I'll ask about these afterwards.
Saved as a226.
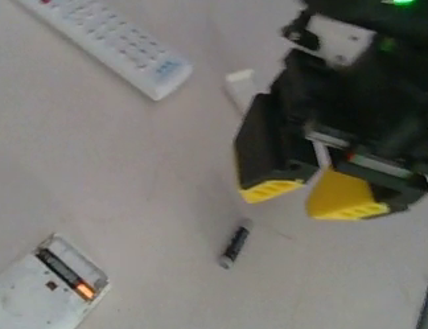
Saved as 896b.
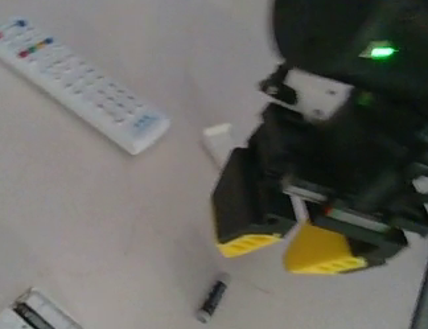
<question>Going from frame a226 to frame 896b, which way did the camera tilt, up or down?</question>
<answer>up</answer>
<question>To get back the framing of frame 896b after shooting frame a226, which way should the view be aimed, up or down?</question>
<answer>up</answer>
